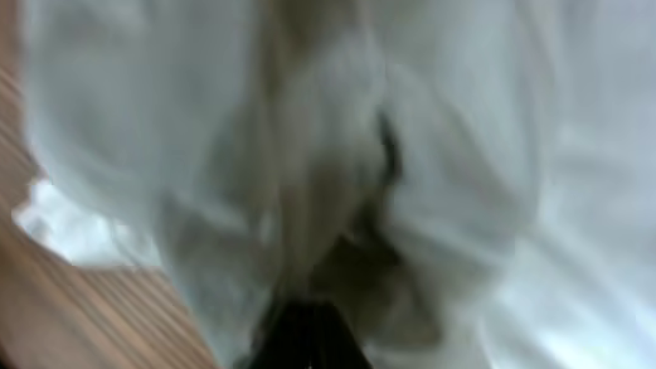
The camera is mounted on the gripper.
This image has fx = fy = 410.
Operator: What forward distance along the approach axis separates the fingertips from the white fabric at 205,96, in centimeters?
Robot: 9.7 cm
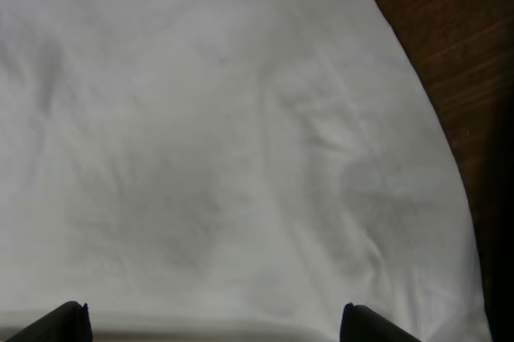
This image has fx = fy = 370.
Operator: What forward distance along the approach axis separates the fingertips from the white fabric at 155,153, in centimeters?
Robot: 8.9 cm
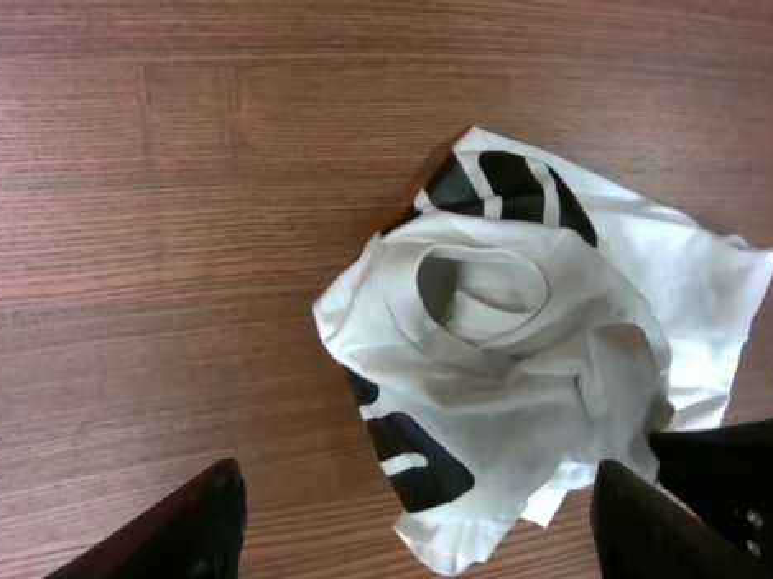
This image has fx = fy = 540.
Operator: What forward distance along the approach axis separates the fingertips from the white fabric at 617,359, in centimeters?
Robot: 12.3 cm
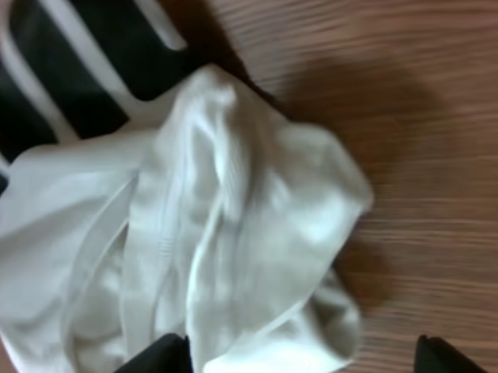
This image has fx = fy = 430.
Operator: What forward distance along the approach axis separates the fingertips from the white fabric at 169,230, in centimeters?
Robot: 7.1 cm
